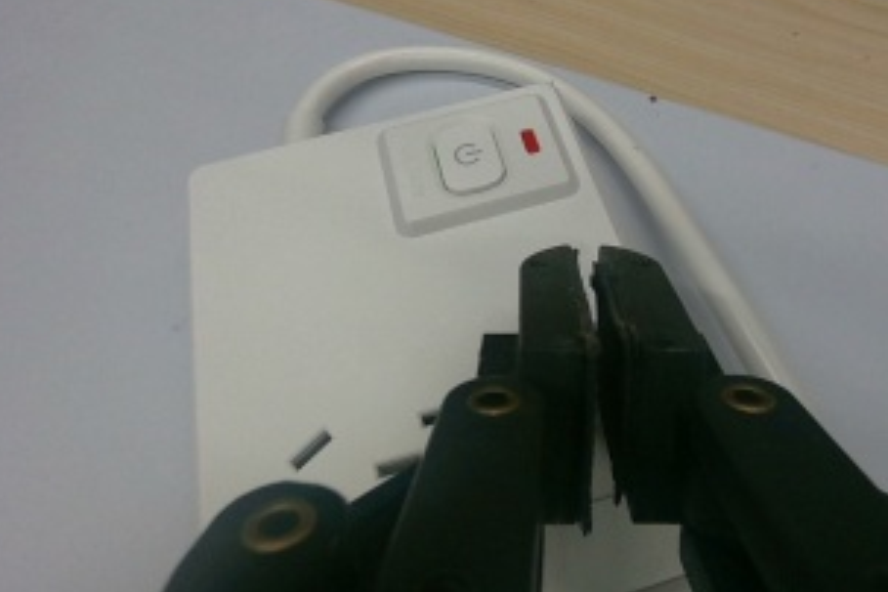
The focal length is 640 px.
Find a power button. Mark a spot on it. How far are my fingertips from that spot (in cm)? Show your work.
Where the fingertips would meet: pixel (579, 300), depth ≈ 11.2 cm
Power button: pixel (464, 142), depth ≈ 13.7 cm
Forward = object depth − fingertip depth = 13.7 − 11.2 = 2.5 cm
Right of the fingertips ≈ -2.3 cm
Down from the fingertips ≈ -3.2 cm
Total distance = √(forward² + right² + down²) = √(2.5² + (-2.3)² + (-3.2)²) = 4.7 cm
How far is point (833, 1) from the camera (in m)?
0.228
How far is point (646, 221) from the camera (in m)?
0.156
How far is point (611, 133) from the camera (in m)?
0.162
